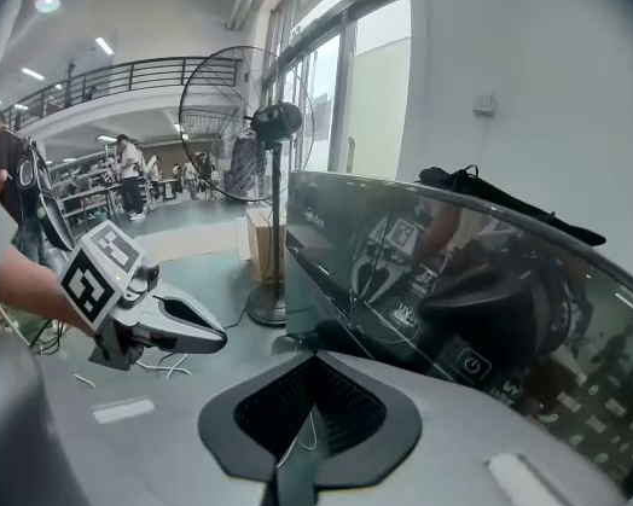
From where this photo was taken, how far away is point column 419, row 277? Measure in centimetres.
approximately 9.9 cm
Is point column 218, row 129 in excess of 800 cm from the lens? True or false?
false
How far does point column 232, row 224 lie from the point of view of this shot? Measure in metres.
approximately 2.483 m
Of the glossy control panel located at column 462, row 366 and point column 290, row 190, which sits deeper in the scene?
point column 290, row 190
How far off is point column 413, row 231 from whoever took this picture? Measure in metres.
approximately 0.101 m
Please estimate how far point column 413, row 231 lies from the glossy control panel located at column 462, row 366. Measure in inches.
approximately 3.3 in
